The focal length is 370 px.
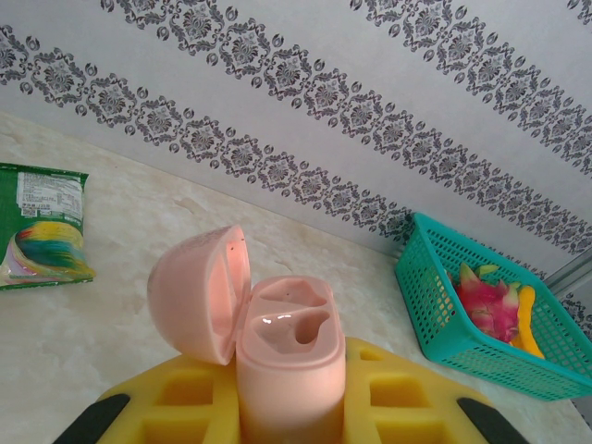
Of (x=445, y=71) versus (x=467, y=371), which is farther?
(x=467, y=371)

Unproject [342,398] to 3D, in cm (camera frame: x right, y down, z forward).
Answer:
(0.9, 3.0, 6.3)

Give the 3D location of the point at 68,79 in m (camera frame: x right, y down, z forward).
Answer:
(-0.264, -0.175, 0.430)

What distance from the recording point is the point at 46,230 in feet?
1.07

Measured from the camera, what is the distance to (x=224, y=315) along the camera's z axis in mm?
68

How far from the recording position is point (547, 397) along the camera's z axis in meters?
0.59

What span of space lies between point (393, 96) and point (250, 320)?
490 mm

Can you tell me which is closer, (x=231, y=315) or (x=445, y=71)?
(x=231, y=315)

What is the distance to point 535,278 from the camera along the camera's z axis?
0.72 metres

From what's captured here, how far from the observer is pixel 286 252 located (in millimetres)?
536

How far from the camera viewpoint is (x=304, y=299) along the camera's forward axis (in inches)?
3.44

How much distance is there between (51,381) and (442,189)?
582 mm

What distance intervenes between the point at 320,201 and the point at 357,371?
20.95 inches

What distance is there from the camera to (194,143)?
50.4 centimetres

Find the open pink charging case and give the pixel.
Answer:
[289, 356]

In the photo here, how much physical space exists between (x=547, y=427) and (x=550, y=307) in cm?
22.4

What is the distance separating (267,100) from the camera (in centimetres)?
47.8

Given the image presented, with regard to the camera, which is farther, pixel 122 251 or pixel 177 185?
pixel 177 185
